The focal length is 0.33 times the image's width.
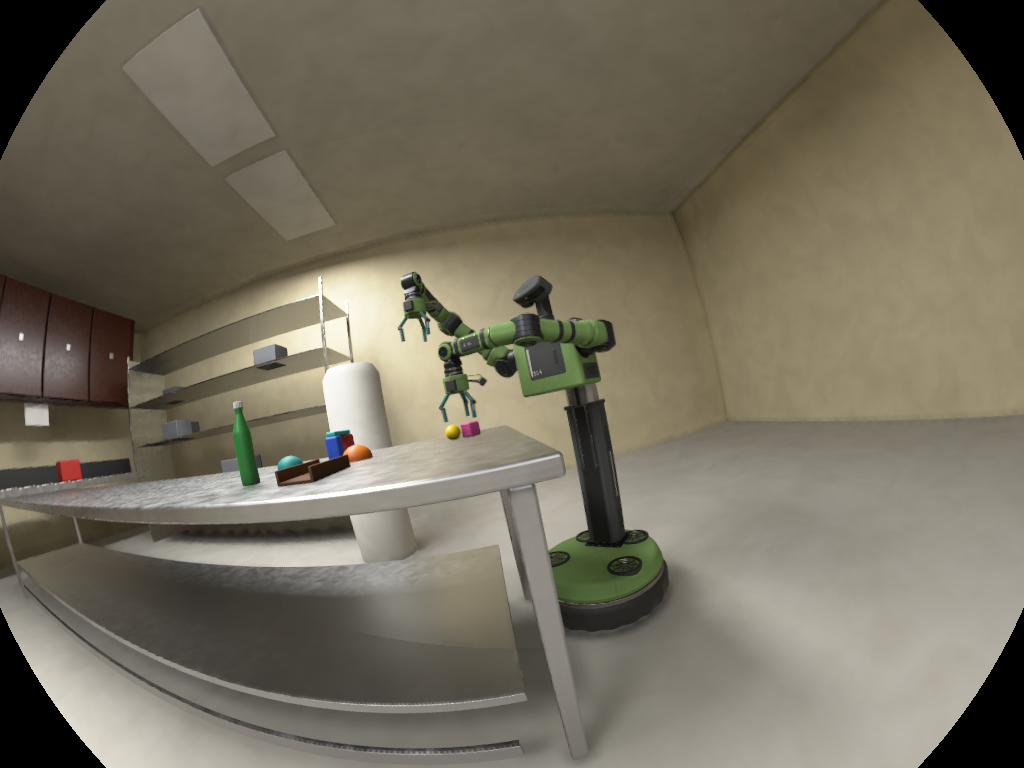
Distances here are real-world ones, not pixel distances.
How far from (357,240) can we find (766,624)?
503.9 centimetres

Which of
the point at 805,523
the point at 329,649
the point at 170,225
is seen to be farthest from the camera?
the point at 170,225

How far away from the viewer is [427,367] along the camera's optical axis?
3.98 m

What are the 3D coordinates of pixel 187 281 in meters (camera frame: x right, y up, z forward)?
(-4.516, 1.426, 2.972)

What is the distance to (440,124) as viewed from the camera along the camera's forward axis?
2.28 m

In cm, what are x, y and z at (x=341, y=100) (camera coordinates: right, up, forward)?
(-129.7, 215.7, 168.0)

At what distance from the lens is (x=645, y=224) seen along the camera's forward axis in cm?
446.5

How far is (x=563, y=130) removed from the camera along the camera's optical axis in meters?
2.61

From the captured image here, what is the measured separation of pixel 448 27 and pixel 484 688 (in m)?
3.14

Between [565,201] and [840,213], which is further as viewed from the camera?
[565,201]

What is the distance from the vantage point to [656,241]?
445.7 centimetres

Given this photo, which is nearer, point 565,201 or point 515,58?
point 515,58

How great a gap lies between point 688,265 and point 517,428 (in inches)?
141.07

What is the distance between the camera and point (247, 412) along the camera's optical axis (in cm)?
366.8

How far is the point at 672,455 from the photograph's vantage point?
3403mm

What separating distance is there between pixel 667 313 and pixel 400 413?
12.574 feet

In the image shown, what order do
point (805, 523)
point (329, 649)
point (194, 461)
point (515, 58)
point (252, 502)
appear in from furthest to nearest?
point (194, 461)
point (515, 58)
point (805, 523)
point (329, 649)
point (252, 502)

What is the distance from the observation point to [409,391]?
393.6 cm

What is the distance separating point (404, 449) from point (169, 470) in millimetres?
4769

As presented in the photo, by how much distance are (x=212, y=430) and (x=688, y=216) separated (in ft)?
21.97

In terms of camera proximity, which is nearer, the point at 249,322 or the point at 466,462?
the point at 466,462

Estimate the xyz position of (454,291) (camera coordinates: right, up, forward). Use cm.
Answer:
(-72.3, 116.4, 408.8)

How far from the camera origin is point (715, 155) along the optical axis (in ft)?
9.79
